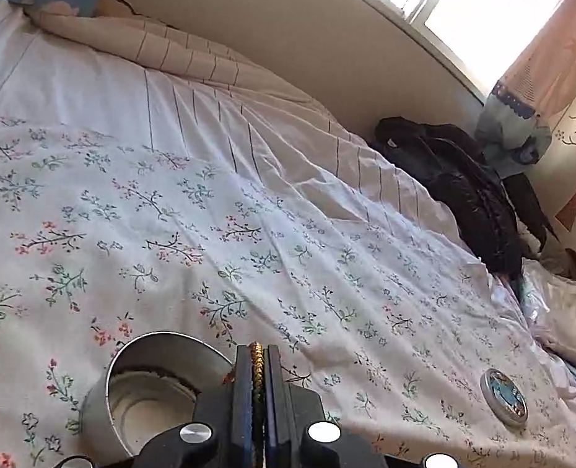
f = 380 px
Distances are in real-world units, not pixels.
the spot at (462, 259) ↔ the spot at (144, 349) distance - 77.5 cm
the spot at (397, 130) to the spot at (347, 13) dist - 38.8 cm
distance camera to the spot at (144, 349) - 21.1 cm
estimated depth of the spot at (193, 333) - 27.7 cm
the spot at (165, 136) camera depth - 53.1 cm
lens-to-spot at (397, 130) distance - 111.7 cm
